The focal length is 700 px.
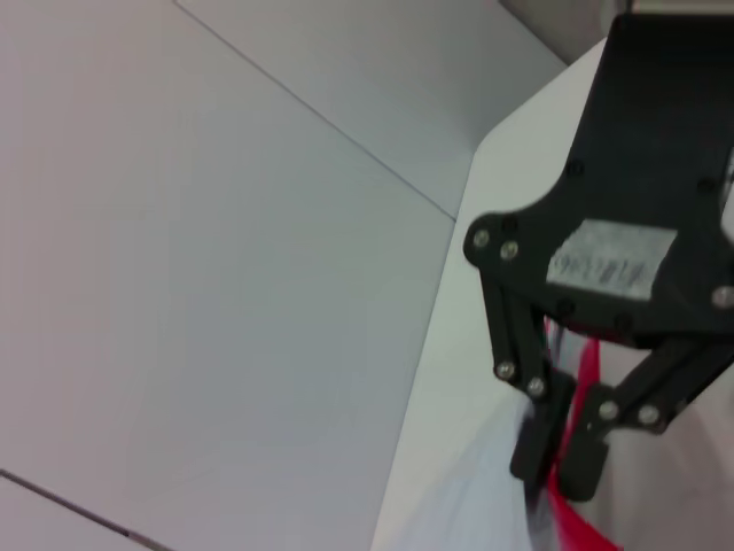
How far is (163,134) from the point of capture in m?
0.53

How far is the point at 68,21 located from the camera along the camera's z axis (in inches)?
20.39

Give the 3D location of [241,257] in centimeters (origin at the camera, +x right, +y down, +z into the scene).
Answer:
(-9.1, -1.6, 53.8)

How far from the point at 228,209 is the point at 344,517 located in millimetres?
249

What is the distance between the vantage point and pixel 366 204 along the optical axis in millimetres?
616

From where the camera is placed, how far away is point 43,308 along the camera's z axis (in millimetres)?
456

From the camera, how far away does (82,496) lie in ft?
1.44

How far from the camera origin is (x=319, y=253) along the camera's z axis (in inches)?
22.69

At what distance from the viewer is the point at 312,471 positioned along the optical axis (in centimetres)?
52.2

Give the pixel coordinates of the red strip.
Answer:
[587, 372]

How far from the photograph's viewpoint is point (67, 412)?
17.62 inches

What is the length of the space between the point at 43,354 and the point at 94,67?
0.22 m

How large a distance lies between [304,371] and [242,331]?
0.06m

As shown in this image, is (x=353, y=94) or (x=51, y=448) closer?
(x=51, y=448)

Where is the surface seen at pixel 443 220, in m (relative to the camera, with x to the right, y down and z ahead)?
(0.080, -0.055, 0.663)

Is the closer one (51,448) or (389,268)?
(51,448)

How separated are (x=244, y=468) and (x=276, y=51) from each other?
0.35 m
